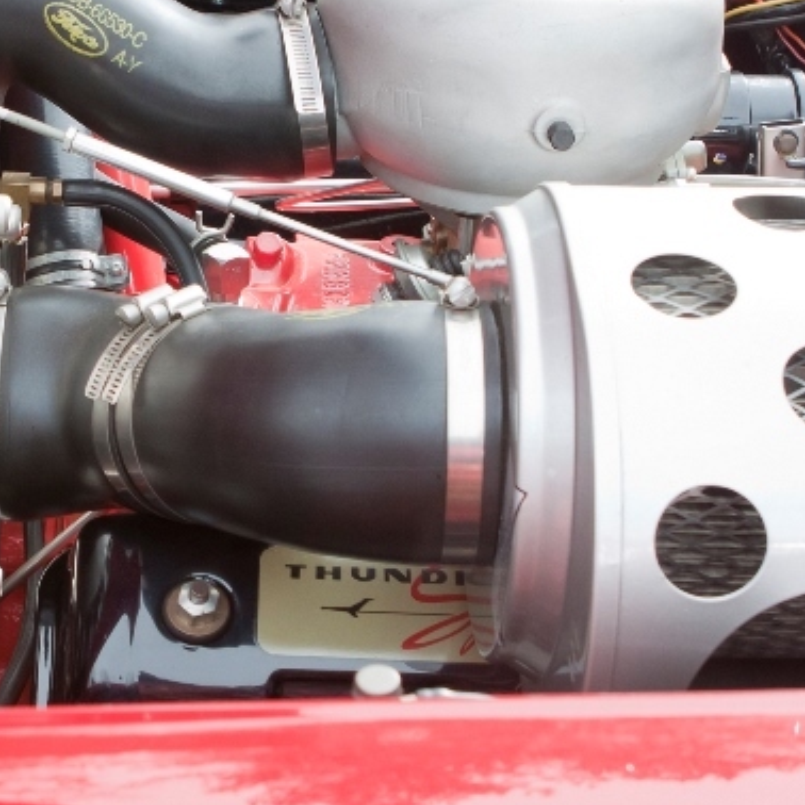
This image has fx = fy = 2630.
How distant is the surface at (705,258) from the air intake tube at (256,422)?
7.4 in

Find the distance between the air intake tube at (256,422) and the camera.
41.2 in

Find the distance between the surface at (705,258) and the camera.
40.2 in

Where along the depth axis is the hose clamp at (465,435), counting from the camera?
40.0 in

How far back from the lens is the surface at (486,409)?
40.2 in

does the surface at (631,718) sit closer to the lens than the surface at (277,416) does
yes

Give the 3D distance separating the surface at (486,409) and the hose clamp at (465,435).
0.6 in

